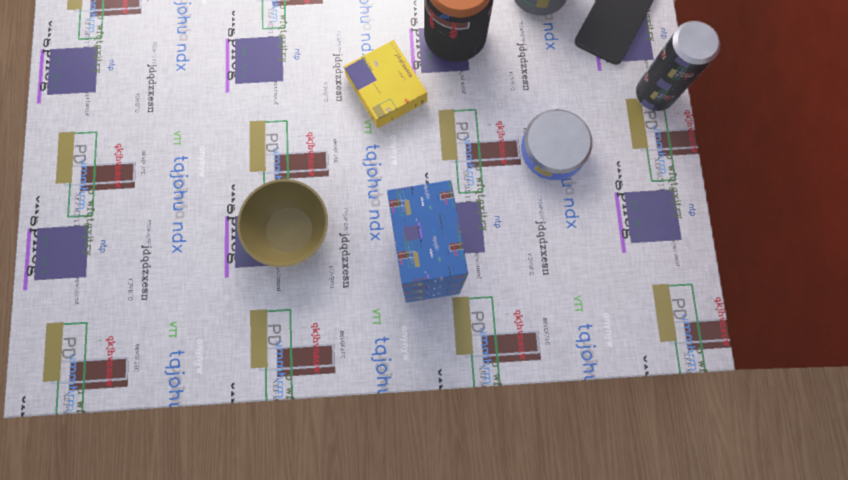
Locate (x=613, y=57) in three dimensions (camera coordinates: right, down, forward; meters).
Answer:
(0.250, -0.241, 0.832)

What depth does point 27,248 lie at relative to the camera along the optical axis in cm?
78.4

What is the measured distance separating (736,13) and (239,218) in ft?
3.51

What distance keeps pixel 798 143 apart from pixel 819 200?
111 millimetres

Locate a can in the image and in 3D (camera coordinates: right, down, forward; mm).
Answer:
(678, 65), at (288, -197, 712)

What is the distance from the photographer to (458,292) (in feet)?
2.48

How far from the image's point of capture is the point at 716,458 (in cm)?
152.1

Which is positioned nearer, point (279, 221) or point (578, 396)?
point (279, 221)

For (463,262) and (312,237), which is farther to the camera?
(312,237)

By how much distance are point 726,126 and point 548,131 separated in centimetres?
73.1

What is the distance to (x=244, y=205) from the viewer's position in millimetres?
753

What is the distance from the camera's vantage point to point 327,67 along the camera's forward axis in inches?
32.98

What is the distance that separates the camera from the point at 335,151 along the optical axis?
0.81m

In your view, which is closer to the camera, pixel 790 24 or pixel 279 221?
pixel 279 221

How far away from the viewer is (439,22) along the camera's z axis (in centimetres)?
75.4

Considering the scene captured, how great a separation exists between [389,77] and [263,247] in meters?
0.27

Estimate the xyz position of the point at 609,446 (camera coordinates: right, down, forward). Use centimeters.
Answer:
(44.9, 50.0, 152.7)

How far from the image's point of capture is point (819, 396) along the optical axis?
1.55m
